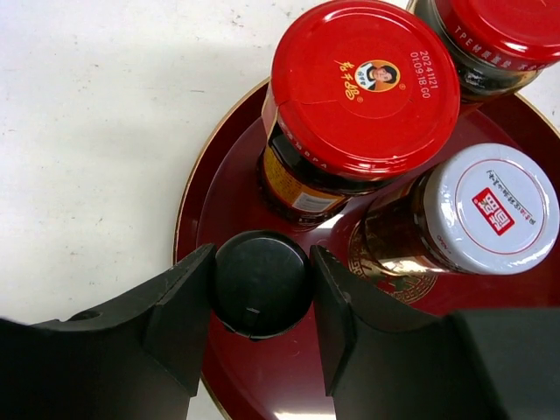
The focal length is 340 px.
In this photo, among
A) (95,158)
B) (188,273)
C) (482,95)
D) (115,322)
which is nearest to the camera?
(115,322)

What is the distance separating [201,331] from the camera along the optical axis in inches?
4.81

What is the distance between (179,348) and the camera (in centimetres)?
9.4

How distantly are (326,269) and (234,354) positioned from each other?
139 mm

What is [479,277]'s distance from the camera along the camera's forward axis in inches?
9.82

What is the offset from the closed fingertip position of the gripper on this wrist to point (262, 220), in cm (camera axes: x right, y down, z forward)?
(-0.3, -1.2, 8.9)

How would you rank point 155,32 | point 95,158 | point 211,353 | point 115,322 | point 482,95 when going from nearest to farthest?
1. point 115,322
2. point 482,95
3. point 211,353
4. point 95,158
5. point 155,32

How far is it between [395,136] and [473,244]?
0.243ft

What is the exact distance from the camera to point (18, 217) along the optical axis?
0.739ft

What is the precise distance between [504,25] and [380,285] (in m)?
0.17

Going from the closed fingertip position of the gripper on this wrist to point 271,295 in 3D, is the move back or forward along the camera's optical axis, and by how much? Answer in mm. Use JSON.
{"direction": "back", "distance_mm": 25}

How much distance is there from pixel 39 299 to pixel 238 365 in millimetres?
135

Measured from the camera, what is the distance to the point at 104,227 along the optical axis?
23.0 centimetres

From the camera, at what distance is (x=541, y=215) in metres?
0.16

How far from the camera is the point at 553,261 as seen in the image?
0.26 m

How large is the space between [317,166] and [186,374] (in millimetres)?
79

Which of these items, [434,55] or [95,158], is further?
[95,158]

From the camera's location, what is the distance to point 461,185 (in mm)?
154

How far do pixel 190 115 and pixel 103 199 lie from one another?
0.279 ft

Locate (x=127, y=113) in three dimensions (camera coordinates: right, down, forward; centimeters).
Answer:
(-10.5, -7.3, 24.4)

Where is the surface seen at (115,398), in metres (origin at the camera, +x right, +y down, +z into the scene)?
(-0.029, 0.033, 0.061)

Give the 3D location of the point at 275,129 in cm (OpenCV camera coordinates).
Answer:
(0.1, -3.0, 12.1)

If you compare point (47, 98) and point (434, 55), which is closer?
point (434, 55)

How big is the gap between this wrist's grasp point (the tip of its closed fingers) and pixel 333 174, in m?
0.05

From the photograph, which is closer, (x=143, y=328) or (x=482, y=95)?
(x=143, y=328)

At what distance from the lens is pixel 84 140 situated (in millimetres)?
238

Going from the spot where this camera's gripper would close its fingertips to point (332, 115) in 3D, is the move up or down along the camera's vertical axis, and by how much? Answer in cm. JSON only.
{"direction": "up", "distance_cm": 4.9}
